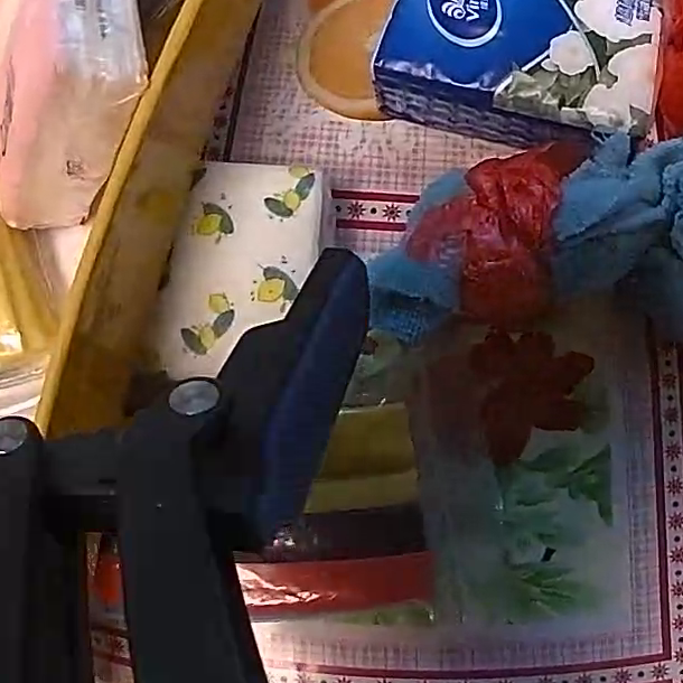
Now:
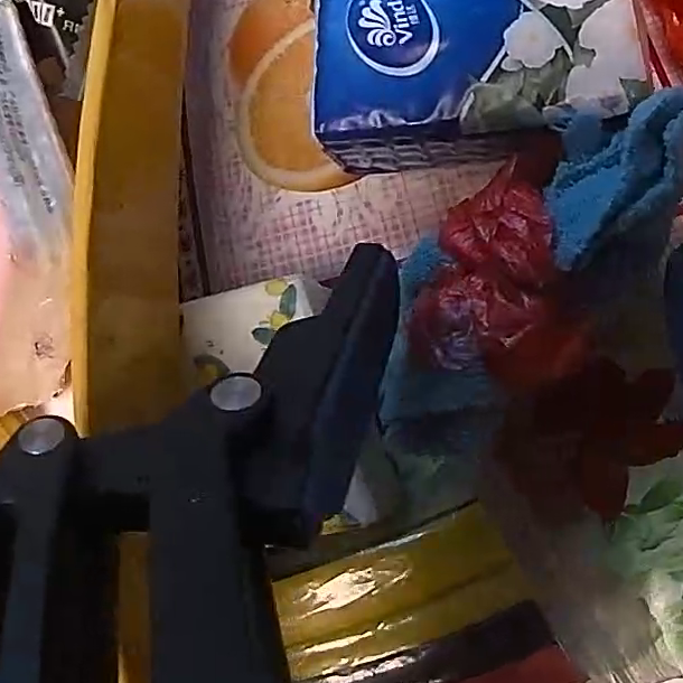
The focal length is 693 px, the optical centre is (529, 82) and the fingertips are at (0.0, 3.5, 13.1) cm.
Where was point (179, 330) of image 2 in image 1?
[195, 181]
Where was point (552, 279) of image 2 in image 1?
[546, 242]
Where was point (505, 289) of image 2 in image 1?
[503, 231]
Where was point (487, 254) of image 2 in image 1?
[500, 201]
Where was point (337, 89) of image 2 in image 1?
[404, 37]
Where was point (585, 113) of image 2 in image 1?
[598, 125]
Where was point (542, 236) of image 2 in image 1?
[550, 206]
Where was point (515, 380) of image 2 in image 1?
[483, 307]
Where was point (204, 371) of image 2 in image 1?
[212, 217]
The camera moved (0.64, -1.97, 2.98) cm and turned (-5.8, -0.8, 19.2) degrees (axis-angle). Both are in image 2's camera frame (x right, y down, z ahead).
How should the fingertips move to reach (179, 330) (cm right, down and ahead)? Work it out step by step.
In image 1: (195, 181)
Lens distortion: too large to triangulate
Depth by eye ≈ 12.2 cm
Right of the camera ≈ -7.2 cm
Down from the camera ≈ 5.1 cm
From the fingertips = (right, down, depth) - fingertips = (-7.2, 5.1, 12.2) - (0.0, 3.5, 13.1) = (-7.2, 1.6, -0.9) cm
Between the fingers? no
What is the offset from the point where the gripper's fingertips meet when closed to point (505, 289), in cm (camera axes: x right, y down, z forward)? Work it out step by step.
In image 1: (503, 231)
Lens distortion: small
With the camera's turn undone = (503, 231) rotated by (5.8, 0.8, -19.2) degrees = (551, 159)
Shift in y = 159 - 289 = -130 px
Pixels from centre = 159 - 82 = 77 px
Depth = (focal length * move down - pixels from centre * move ahead) / shift = (693 * (-1.97) - 77 * 2.98) / (-130) = (-1365.21 - 229.46) / (-130) = -1594.67 / (-130) = 12.3 cm
Right of the camera = (x - centre x) * depth / focal length = (505 - 529) * 12.3 / 693 = -0.4 cm
Down from the camera = (y - centre y) * depth / focal length = (289 - 82) * 12.3 / 693 = 3.7 cm
From the fingertips = (right, down, depth) - fingertips = (-0.4, 3.7, 12.3) - (0.0, 3.5, 13.1) = (-0.4, 0.2, -0.8) cm
Between the fingers? yes
